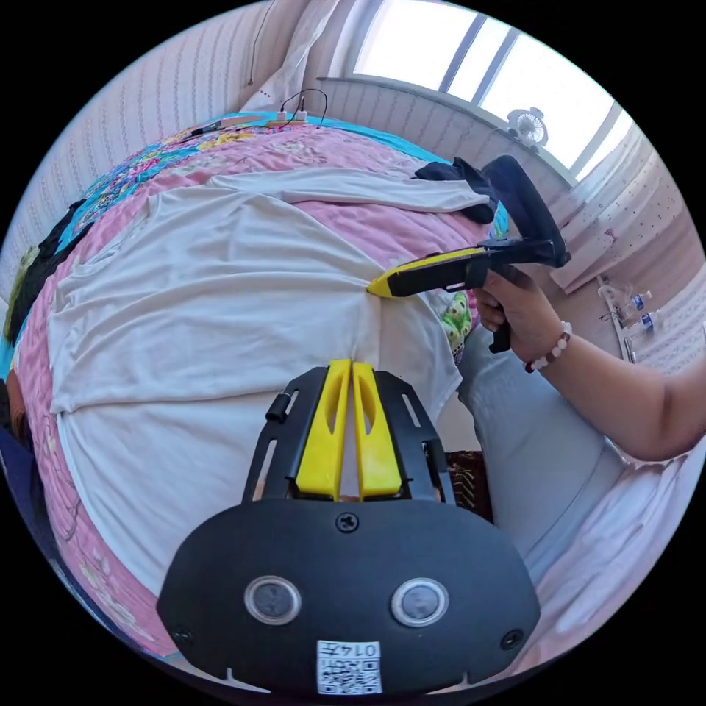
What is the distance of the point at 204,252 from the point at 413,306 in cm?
30.7

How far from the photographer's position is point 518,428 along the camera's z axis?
0.782 feet

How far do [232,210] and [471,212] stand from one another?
574mm

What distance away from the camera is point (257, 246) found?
23.5 cm

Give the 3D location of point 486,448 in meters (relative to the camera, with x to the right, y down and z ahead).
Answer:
(0.213, 0.146, 0.283)

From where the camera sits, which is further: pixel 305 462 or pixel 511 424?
pixel 511 424

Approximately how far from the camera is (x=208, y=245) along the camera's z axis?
0.229 metres

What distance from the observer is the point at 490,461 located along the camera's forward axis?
268 mm

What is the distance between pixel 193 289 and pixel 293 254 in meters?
0.138

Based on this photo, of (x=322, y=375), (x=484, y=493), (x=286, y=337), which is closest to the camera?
(x=322, y=375)

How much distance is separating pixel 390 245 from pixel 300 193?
21.2cm

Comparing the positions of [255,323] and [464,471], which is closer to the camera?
[255,323]

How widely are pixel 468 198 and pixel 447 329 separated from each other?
1.455 feet

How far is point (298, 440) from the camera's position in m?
0.073

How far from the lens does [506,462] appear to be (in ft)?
0.783

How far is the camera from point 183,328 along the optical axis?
179 mm

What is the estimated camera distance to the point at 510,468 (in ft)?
0.753

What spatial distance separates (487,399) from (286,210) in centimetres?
44.9

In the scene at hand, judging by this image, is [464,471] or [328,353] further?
[464,471]

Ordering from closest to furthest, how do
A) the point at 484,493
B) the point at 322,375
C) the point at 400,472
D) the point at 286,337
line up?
the point at 400,472
the point at 322,375
the point at 286,337
the point at 484,493

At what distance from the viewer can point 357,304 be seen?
9.23 inches

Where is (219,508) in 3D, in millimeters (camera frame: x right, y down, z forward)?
(-126, 135, 133)

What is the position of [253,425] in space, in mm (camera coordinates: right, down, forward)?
(-94, 59, 166)
